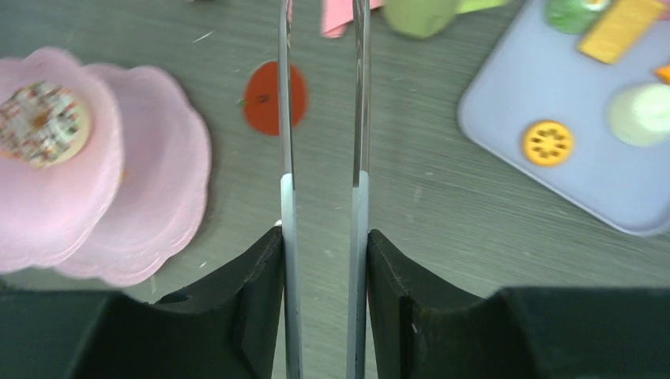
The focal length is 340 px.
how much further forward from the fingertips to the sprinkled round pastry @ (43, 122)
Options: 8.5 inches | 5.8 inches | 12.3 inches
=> 5.8 inches
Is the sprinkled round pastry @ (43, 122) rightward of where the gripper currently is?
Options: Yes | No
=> No
